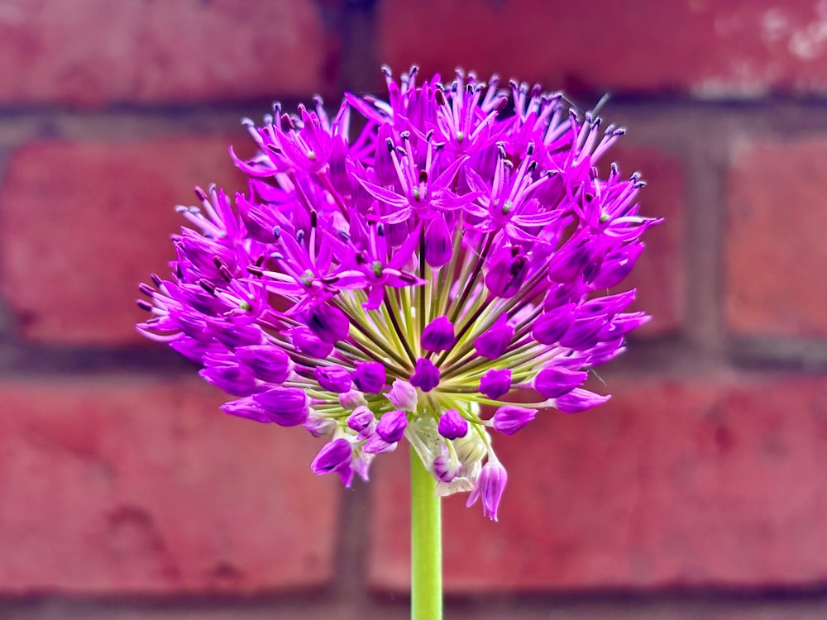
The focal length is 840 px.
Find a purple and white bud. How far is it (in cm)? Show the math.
Location: (273, 407)
Edge pixels: (221, 407), (308, 407)
Span in the image = 308 - 221 = 87 px
Physical span: about 1.7 cm
Depth = focal length * physical span / span in the image = 840 * 1.7 / 87 = 16.4 cm
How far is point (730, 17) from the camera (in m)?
0.273
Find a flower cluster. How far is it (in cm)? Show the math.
Location: (411, 274)
Edge pixels: (146, 332), (651, 221)
Span in the image = sqrt((651 - 146)^2 + (332 - 221)^2) = 517 px
Physical span: about 10.3 cm
Depth = focal length * physical span / span in the image = 840 * 10.3 / 517 = 16.7 cm
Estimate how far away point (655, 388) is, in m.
0.279
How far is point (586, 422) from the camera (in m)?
0.285
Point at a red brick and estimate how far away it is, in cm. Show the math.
Location: (658, 238)
Edge pixels: (652, 149), (663, 332)
Span in the image = sqrt((663 - 652)^2 + (332 - 149)^2) = 183 px
Physical span: about 6.0 cm
Depth = focal length * physical span / span in the image = 840 * 6.0 / 183 = 27.5 cm
